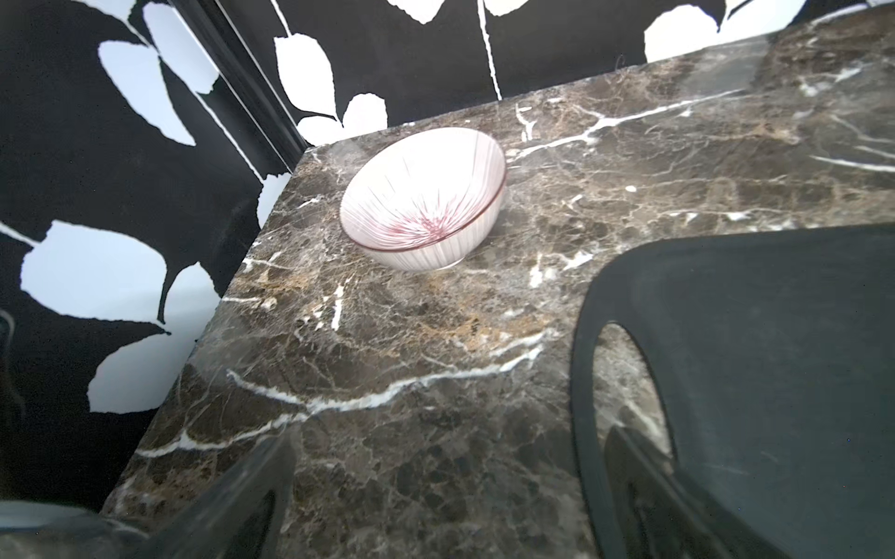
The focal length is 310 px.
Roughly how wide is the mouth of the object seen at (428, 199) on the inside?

Roughly 4.2 inches.

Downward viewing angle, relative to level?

Roughly 50°.

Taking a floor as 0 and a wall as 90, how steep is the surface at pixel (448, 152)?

Roughly 58°.

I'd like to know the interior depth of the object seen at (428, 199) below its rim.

Roughly 1.8 inches.

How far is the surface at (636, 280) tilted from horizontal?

Roughly 0°.

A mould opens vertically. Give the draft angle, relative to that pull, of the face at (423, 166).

Roughly 37°.

